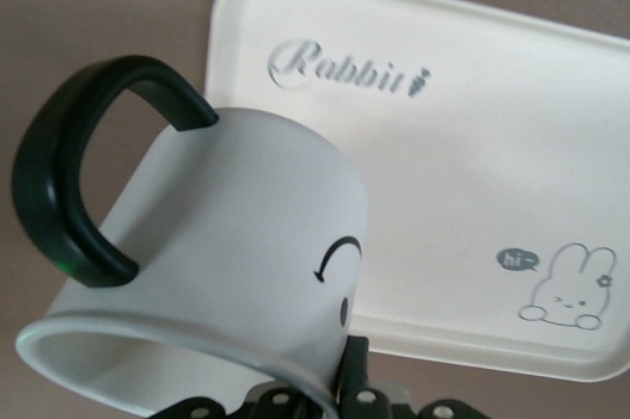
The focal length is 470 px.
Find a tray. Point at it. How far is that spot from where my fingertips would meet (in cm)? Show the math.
Where the fingertips would meet: pixel (334, 379), depth ≈ 16.4 cm
Tray: pixel (549, 166), depth ≈ 27.5 cm
Forward = object depth − fingertip depth = 27.5 − 16.4 = 11.1 cm
Right of the fingertips ≈ 12.1 cm
Down from the fingertips ≈ -8.5 cm
Straight-line distance = √(forward² + right² + down²) = √(11.1² + 12.1² + (-8.5)²) = 18.5 cm
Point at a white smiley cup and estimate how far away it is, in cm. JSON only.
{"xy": [214, 291], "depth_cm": 12.2}
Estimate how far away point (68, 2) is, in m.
0.240
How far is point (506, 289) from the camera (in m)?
0.306
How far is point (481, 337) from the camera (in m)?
0.320
